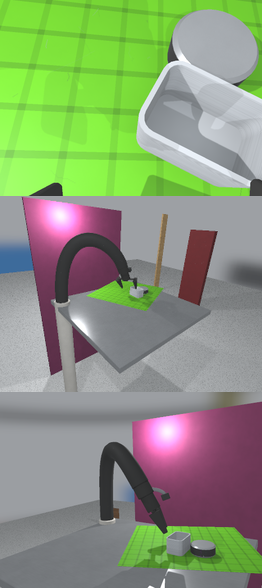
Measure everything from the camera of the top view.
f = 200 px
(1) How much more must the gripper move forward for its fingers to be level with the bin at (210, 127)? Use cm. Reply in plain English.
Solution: The approach depth from the fingertips to the bin at (210, 127) is about 8.4 centimeters.
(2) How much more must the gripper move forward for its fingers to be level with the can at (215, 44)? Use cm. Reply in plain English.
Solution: The approach depth from the fingertips to the can at (215, 44) is about 8.9 centimeters.
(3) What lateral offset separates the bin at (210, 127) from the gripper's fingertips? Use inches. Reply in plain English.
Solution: The side-to-side move that centers the gripper on the bin at (210, 127) is 2.0 inches right.
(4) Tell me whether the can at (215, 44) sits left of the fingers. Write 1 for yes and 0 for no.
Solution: 0
